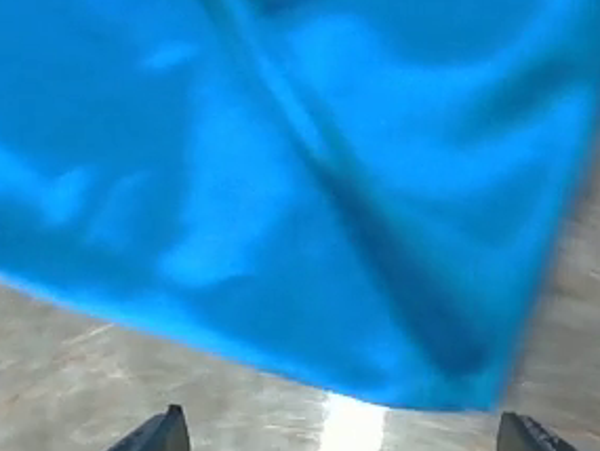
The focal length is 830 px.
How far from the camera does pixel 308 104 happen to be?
0.227 meters

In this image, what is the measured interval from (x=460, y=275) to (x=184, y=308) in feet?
0.273

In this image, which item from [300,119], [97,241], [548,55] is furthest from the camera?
[97,241]

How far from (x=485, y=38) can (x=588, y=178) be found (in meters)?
0.043

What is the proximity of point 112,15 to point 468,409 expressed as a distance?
6.22 inches

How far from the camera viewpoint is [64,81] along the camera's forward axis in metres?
0.266

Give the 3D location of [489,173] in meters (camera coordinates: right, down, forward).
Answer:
(0.048, -0.013, 0.208)

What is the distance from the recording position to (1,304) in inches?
11.36

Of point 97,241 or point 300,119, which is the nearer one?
point 300,119

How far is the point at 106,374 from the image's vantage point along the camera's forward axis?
0.269 meters

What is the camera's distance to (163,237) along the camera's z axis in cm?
24.7

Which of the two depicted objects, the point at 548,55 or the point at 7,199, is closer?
the point at 548,55

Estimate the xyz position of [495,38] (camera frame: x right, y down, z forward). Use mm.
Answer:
(48, -45, 203)

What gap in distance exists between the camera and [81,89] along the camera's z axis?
26.3 centimetres

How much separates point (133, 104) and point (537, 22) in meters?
0.120

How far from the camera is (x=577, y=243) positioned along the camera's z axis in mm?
208

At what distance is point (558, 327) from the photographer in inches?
8.22

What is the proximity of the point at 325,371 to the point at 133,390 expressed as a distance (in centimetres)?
7.1

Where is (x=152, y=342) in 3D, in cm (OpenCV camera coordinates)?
(-4.6, 3.7, 26.1)

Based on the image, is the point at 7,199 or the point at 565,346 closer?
the point at 565,346

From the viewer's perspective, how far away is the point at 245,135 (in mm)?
236

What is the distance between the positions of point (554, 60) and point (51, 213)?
6.24 inches

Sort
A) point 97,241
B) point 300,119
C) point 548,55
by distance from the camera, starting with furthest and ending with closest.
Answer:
point 97,241 → point 300,119 → point 548,55
